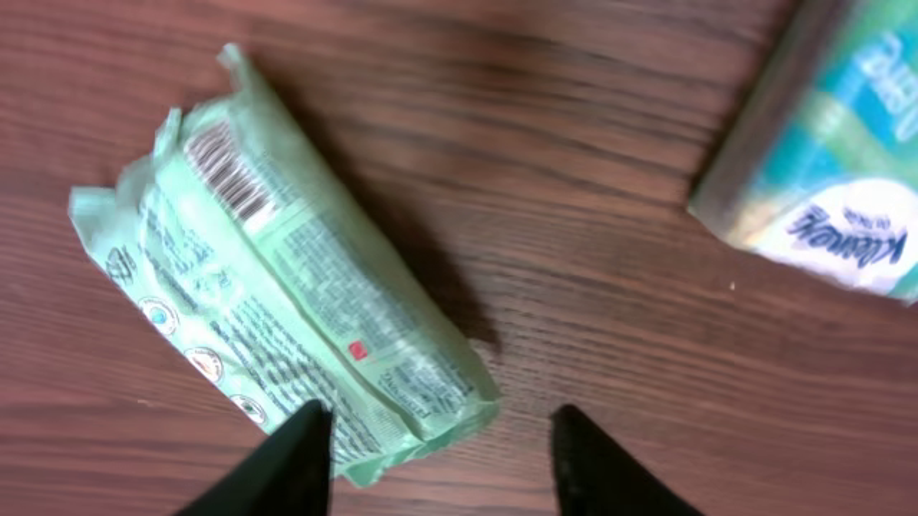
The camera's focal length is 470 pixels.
What does the barcode measure lengthwise?
Approximately 24 millimetres

